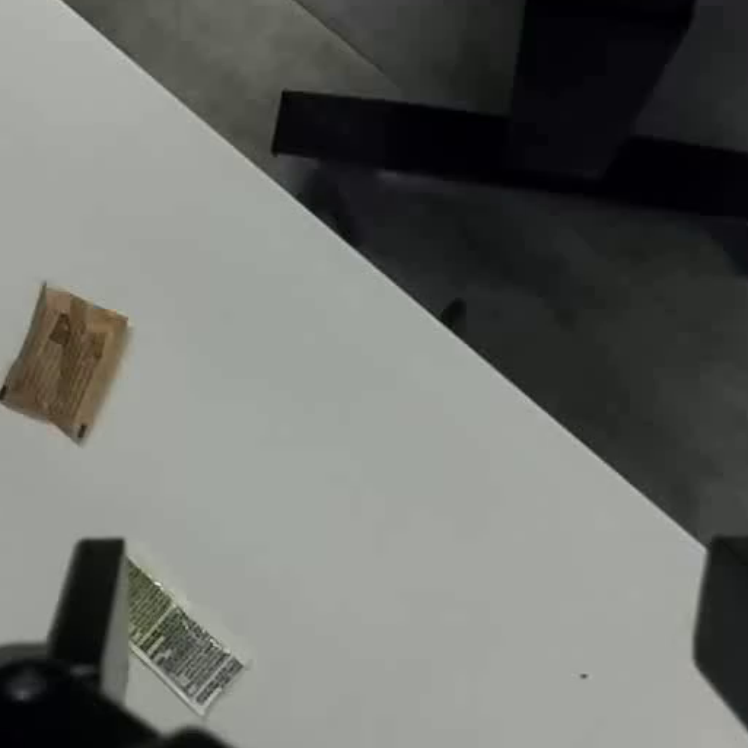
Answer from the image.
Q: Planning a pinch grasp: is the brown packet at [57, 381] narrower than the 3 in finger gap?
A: yes
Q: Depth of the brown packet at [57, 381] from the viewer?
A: Roughly 20.3 in.
